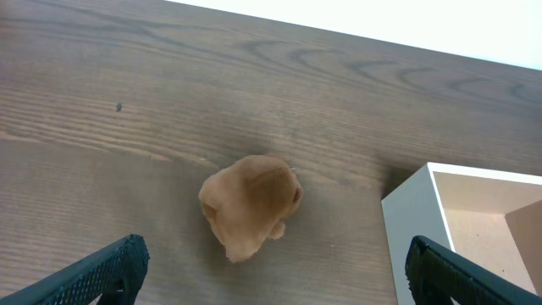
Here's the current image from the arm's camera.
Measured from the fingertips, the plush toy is 6.4 inches away.
